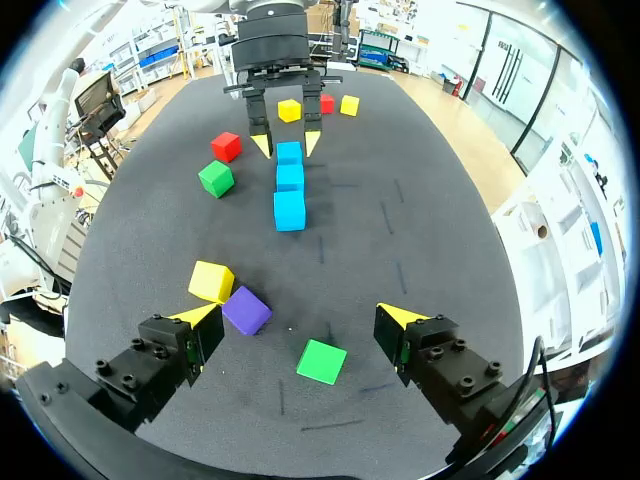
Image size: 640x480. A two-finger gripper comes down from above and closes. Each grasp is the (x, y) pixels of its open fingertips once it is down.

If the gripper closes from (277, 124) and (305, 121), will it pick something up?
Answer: No

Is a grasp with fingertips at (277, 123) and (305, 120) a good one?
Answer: No

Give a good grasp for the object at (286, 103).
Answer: [[274, 116], [303, 112]]

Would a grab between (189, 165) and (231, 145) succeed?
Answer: No

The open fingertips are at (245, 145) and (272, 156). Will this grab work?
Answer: No

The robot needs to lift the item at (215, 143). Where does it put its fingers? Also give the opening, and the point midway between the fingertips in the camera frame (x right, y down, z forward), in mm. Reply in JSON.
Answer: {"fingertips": [[213, 162], [242, 141]], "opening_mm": 57, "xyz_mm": [-115, -120, 280]}

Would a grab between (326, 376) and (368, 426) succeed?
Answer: No

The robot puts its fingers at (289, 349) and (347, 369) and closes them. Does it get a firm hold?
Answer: Yes

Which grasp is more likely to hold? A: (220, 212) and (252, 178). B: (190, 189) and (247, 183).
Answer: B

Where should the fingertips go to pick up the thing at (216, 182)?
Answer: [[201, 198], [233, 169]]

